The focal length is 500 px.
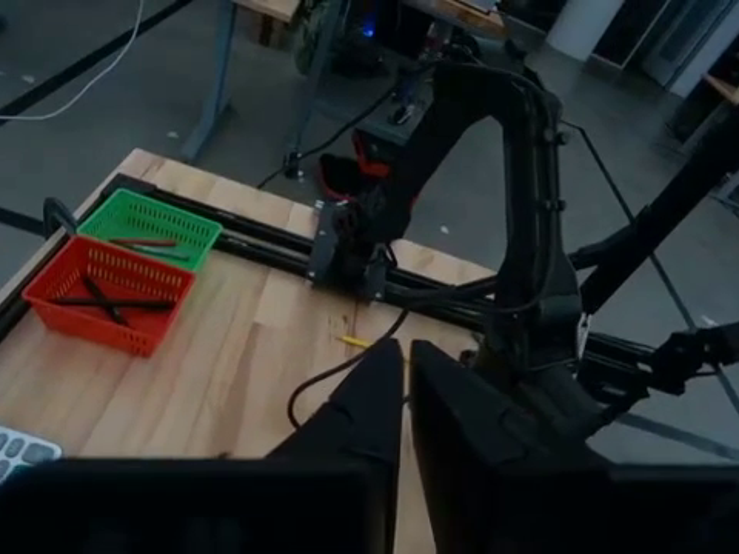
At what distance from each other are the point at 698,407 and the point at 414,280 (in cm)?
223.9

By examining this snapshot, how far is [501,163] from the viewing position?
3.62m

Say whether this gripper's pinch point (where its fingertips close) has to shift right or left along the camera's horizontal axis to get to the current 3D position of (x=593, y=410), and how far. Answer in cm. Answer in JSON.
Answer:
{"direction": "right", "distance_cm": 19.1}

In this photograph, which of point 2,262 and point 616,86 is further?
point 616,86

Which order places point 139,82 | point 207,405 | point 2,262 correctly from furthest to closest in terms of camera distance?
point 139,82 → point 2,262 → point 207,405

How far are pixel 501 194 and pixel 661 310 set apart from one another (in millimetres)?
1181

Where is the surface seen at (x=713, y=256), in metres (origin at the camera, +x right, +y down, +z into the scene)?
(2.634, -0.158, 3.799)

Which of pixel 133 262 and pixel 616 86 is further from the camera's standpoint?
pixel 616 86

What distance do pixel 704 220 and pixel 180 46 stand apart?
14.399 feet

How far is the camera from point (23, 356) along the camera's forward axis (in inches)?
20.79

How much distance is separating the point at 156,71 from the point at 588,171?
3275 mm

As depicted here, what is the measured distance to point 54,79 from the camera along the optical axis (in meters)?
2.42

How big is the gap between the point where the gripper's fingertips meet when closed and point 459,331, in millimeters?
723

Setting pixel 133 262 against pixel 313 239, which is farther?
pixel 313 239

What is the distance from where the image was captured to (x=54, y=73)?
2452mm

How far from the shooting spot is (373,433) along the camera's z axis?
6.6 cm

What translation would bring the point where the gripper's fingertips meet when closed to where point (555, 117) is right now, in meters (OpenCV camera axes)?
(0.165, -0.170, 0.359)

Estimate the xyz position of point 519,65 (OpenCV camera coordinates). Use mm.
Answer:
(146, -207, 487)

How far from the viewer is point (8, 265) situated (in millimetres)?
1598

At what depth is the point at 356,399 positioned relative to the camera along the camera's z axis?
0.08 m

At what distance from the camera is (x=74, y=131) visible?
2.19 m

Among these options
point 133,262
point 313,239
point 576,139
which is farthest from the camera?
point 576,139

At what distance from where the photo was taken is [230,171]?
2.36 m

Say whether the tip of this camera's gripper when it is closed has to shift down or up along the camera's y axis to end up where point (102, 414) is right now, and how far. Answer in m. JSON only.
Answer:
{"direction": "down", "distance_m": 0.124}

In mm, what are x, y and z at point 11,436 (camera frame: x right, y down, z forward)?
(-331, 147, 453)

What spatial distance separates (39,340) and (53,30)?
2981 millimetres

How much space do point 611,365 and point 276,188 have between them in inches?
71.88
